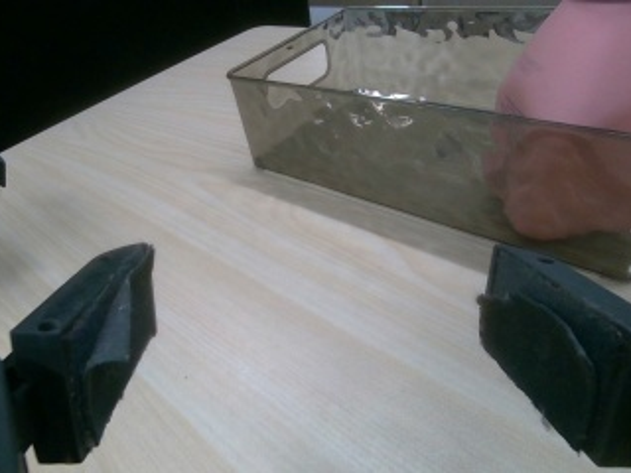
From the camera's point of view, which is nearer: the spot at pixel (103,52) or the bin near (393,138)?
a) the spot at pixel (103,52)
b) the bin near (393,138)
b) the bin near (393,138)

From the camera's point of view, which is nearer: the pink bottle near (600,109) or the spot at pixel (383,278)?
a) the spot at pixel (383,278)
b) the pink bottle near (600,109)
b) the pink bottle near (600,109)

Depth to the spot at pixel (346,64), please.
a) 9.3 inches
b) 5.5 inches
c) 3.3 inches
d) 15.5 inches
d) 15.5 inches

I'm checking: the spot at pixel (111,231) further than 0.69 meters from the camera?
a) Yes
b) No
b) No

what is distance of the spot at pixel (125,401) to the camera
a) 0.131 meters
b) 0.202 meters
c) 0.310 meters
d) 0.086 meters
b) 0.202 meters

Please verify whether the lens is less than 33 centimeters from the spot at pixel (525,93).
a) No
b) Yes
b) Yes

